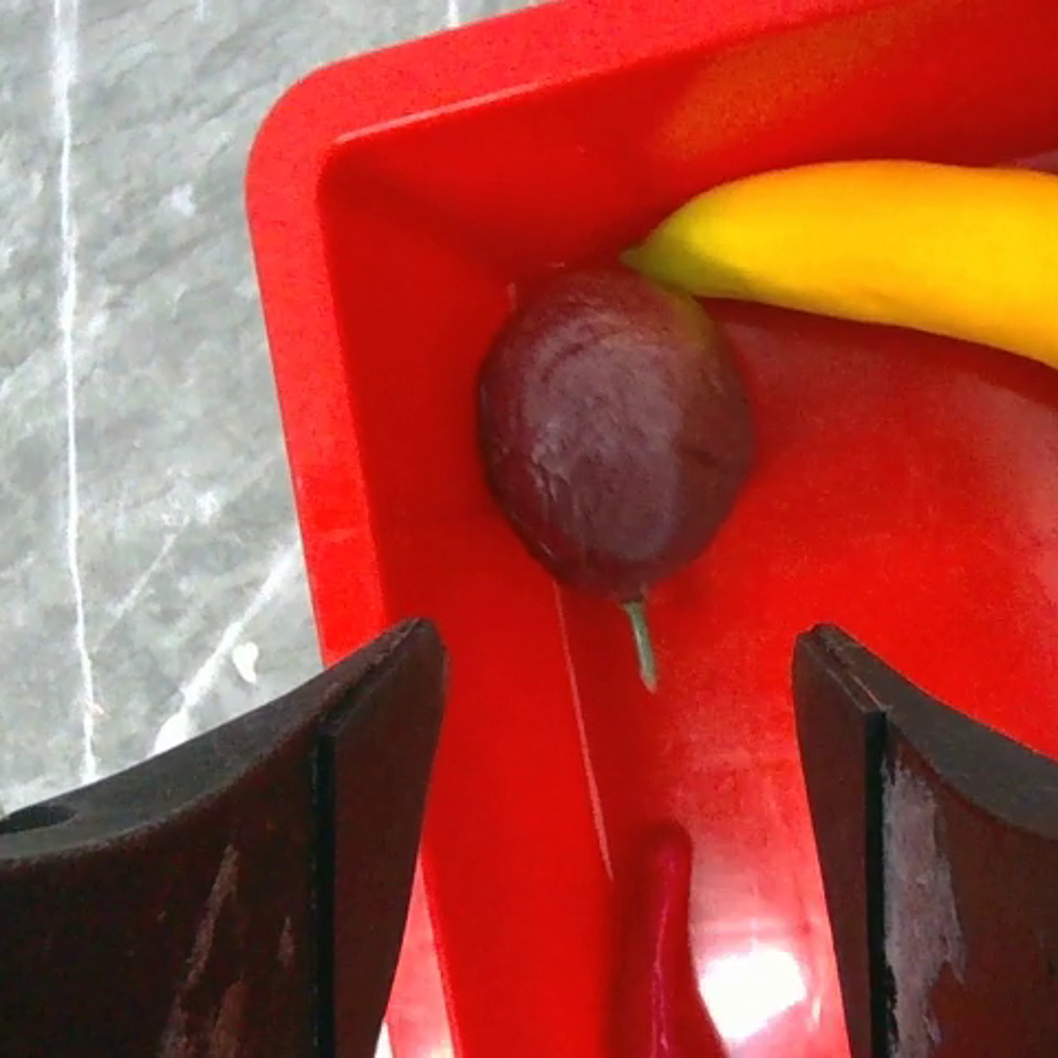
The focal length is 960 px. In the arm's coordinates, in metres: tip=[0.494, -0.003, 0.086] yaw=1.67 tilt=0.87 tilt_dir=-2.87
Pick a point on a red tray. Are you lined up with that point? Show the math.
Red tray: at (975, 519)
Spot straight below the gripper: (694, 600)
Gap right in the image ≈ 0.062 m
Gap up in the image ≈ 0.019 m
Image right, in the arm's axes = (cos(yaw), sin(yaw)) = (cos(1.67), sin(1.67)) = (-0.099, 0.995)
Image up, in the arm's axes = (-sin(yaw), cos(yaw)) = (-0.995, -0.099)
Move = gap right × image right + gap up × image up = 0.062 × (-0.099, 0.995) + 0.019 × (-0.995, -0.099) = (-0.025, 0.060) m
Target = tip + move = (0.494, -0.003) + (-0.025, 0.060) = (0.469, 0.057) m
Length of the move = √((-0.025)² + 0.060²) = 0.065 m
Lined up (within 0.02 m)? 0.065 ≥ 0.02, so no
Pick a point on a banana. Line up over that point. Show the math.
Banana: at (1028, 263)
Spot straight below the gripper: (694, 600)
Gap right in the image ≈ 0.067 m
Gap up in the image ≈ 0.066 m
Image right, in the arm's axes = (cos(yaw), sin(yaw)) = (cos(1.67), sin(1.67)) = (-0.099, 0.995)
Image up, in the arm's axes = (-sin(yaw), cos(yaw)) = (-0.995, -0.099)
Move = gap right × image right + gap up × image up = 0.067 × (-0.099, 0.995) + 0.066 × (-0.995, -0.099) = (-0.072, 0.060) m
Target = tip + move = (0.494, -0.003) + (-0.072, 0.060) = (0.422, 0.057) m
Length of the move = √((-0.072)² + 0.060²) = 0.094 m
Lined up already (within 0.02 m)? 0.094 ≥ 0.02, so no
